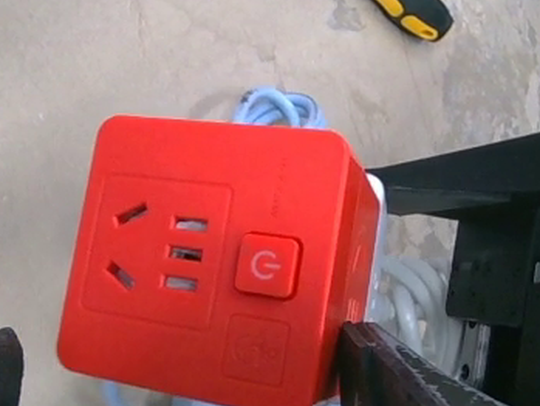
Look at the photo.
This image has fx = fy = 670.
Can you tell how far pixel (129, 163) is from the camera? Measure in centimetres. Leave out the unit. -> 14
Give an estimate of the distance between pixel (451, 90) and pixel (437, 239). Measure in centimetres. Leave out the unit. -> 12
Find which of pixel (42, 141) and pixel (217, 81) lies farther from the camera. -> pixel (217, 81)
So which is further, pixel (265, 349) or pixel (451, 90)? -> pixel (451, 90)
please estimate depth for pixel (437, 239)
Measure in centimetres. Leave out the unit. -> 46
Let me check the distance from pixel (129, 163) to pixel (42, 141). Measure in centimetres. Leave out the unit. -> 20
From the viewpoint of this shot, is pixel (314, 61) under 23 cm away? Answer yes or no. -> No
